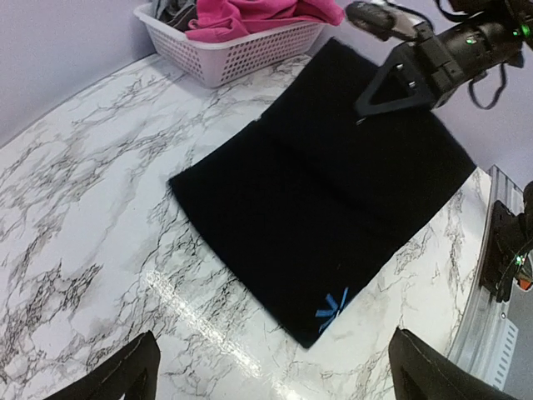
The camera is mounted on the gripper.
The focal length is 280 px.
**Tell me the along-axis distance from the gripper's tips to the black cloth seen at (311, 197). Use inches.**
Roughly 9.6 inches.

**Tell me the along-axis distance from the gripper's tips to the basket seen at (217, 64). Use inches.**
Roughly 14.8 inches.

**Move the jaws to point at the basket: how far each way? Use inches.**
Left by 3.3 inches, then up by 4.8 inches.

